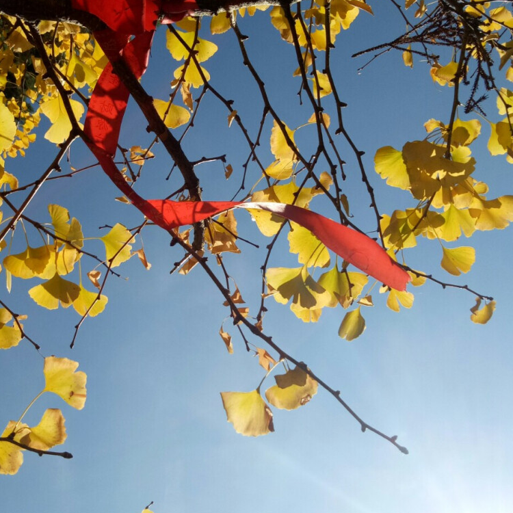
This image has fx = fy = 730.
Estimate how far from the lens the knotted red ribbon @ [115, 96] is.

about 81.6cm

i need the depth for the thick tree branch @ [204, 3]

about 80.7cm

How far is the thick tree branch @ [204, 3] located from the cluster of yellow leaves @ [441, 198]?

about 34.4cm

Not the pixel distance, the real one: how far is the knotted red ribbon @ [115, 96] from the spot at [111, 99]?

about 0.6cm

